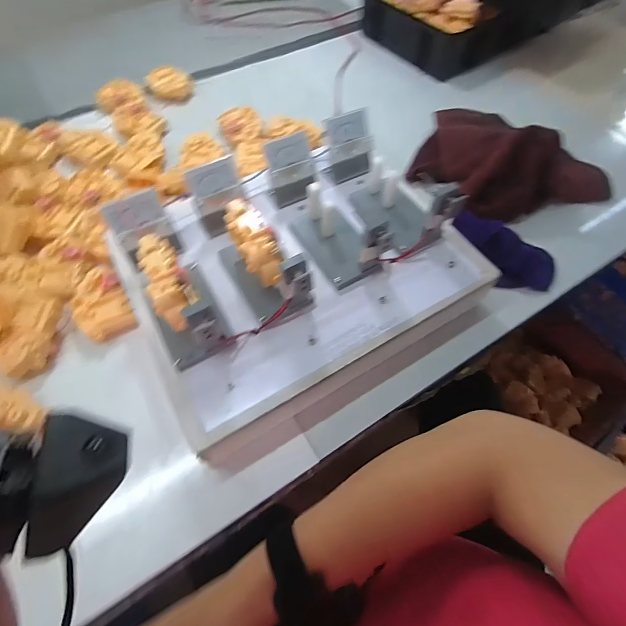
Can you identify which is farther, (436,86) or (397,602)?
(436,86)

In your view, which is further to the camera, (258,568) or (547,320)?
(547,320)

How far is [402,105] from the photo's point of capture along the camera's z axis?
751 millimetres

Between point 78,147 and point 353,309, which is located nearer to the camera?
point 353,309

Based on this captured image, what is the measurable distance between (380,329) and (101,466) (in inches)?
11.97

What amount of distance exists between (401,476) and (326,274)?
235 mm

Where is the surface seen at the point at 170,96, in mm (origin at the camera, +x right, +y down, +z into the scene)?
(-285, -434, 706)

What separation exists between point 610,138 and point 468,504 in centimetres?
199.3

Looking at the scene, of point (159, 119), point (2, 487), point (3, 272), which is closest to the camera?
point (2, 487)

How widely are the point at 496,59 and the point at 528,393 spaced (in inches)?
33.29

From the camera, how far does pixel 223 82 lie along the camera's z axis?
2.425ft

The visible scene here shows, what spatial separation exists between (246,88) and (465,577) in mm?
877

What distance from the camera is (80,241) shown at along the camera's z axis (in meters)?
0.494

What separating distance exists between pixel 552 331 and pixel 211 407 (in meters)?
1.174

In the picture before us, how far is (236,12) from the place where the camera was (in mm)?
943

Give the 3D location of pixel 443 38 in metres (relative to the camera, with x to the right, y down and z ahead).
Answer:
(0.264, -0.556, 0.712)

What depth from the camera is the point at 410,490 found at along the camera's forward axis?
0.251m

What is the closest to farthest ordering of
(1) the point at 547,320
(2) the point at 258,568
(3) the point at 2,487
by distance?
1. (3) the point at 2,487
2. (2) the point at 258,568
3. (1) the point at 547,320

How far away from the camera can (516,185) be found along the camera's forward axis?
0.513 meters

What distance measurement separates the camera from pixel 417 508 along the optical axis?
0.810 feet

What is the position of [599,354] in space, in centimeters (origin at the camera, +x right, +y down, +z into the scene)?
(87.0, 12.5, 106.9)

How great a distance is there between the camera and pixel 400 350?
429 mm

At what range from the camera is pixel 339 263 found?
1.380 feet
